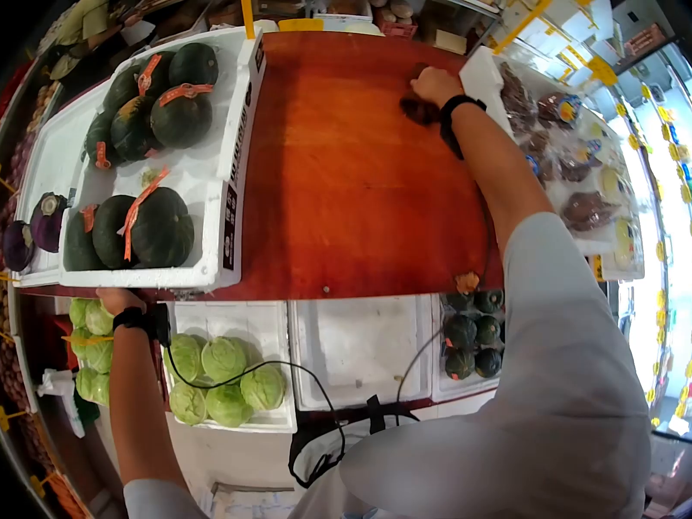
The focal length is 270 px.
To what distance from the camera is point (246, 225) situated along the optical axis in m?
0.40

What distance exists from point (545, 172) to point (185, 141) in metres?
0.58

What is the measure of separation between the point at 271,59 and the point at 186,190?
0.33 m

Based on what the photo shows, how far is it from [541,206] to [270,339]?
2.547 feet

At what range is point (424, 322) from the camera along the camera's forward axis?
2.658 feet

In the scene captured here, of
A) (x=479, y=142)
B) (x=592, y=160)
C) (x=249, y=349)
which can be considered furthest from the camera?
(x=249, y=349)

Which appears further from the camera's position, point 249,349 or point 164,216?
point 249,349

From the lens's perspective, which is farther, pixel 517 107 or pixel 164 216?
pixel 517 107

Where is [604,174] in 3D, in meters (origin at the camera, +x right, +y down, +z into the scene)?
(0.782, -0.275, 0.487)

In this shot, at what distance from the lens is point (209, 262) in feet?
0.91

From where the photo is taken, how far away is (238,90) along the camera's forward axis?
32.2cm

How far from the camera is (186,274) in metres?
0.27

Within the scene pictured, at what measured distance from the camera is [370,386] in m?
0.77

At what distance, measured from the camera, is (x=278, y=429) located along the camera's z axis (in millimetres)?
679

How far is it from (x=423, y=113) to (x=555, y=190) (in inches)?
14.29

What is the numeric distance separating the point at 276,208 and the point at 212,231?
0.14m

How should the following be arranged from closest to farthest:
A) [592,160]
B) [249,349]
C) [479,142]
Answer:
[479,142] < [592,160] < [249,349]

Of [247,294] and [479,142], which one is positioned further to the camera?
[247,294]

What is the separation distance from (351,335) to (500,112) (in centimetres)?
70.9

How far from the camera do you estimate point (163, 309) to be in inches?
13.58

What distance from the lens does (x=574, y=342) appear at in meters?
0.14

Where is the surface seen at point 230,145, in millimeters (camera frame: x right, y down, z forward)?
(-159, -154, 312)

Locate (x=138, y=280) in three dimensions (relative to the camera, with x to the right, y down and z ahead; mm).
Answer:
(-264, 23, 261)
